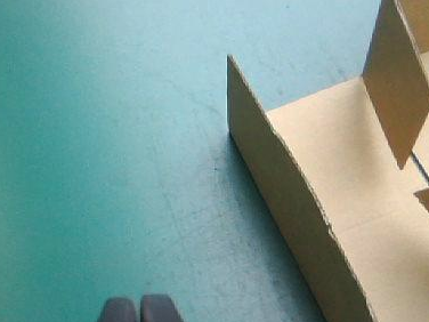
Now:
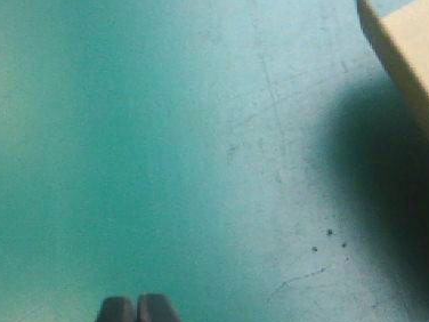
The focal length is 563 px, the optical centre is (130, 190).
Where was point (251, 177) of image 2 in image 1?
hidden
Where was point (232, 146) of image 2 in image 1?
[146, 280]
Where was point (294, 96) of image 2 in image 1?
[198, 230]
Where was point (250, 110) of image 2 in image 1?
[160, 245]
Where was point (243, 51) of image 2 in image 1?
[149, 192]
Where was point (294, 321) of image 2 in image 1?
out of view
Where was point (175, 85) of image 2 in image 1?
[90, 226]
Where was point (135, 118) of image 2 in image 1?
[55, 259]
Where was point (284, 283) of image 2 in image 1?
out of view
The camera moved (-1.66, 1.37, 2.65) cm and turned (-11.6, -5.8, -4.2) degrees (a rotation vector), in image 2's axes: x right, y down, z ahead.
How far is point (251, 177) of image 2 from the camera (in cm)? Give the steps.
In image 1: hidden, so can't triangulate
Depth ≈ 36.1 cm
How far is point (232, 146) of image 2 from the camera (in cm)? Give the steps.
In image 1: (146, 280)
Lens distortion: small
Corrected for the turn = (146, 280) rotated by (11.6, 5.8, 4.2) degrees = (201, 169)
Parallax in x = 201 − 232 = -31 px
Pixels from centre = 201 − 130 = 71 px
Depth = (focal length × move right − pixels from centre × move ahead) / parallax = (563 × (-1.66) − 71 × 2.65) / (-31) = (-934.58 − 188.15) / (-31) = -1122.73 / (-31) = 36.2 cm
